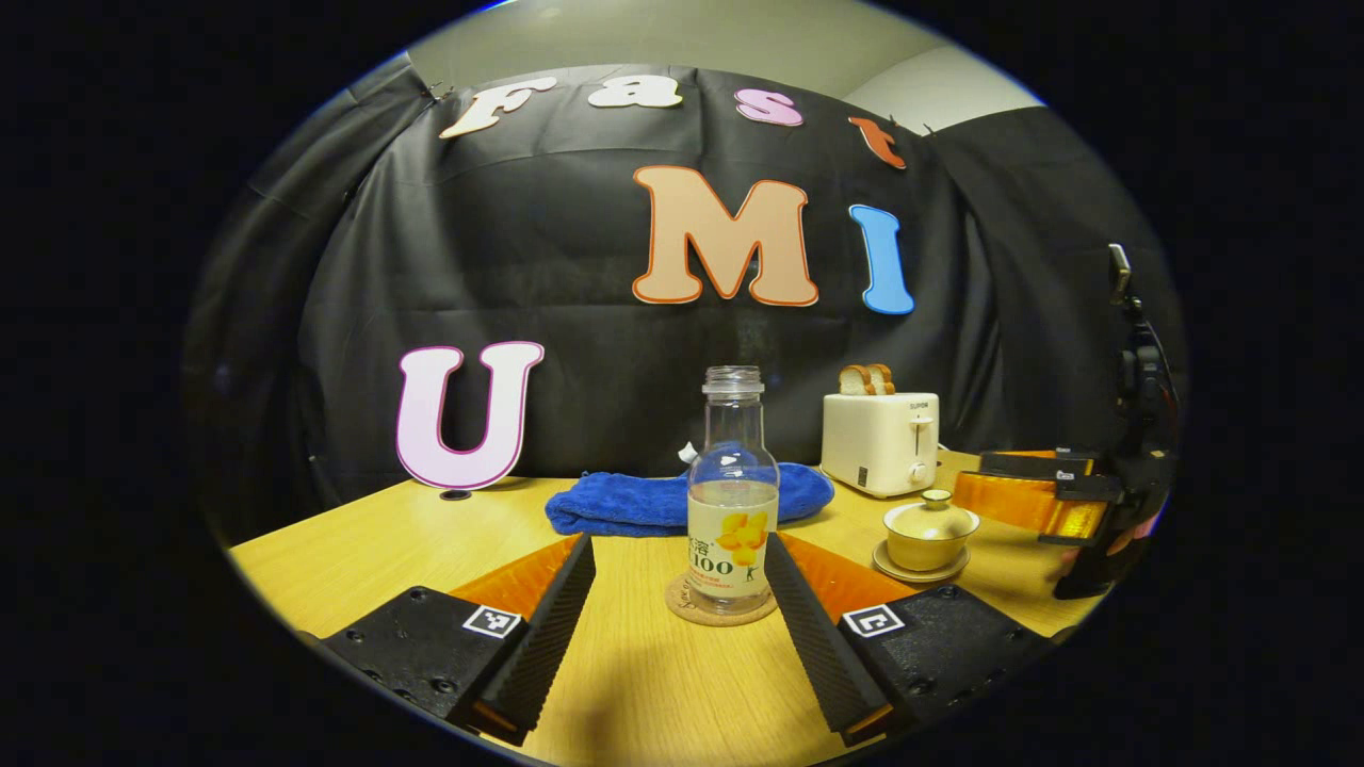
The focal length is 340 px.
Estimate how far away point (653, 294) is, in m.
0.548
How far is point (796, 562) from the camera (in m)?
0.111
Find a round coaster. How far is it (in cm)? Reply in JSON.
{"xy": [679, 589], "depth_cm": 22.1}
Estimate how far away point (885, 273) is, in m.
0.627
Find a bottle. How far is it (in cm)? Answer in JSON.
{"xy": [736, 475], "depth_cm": 18.5}
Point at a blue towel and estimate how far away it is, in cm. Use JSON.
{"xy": [618, 504], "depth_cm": 35.8}
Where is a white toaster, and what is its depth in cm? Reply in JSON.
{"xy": [878, 454], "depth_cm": 39.4}
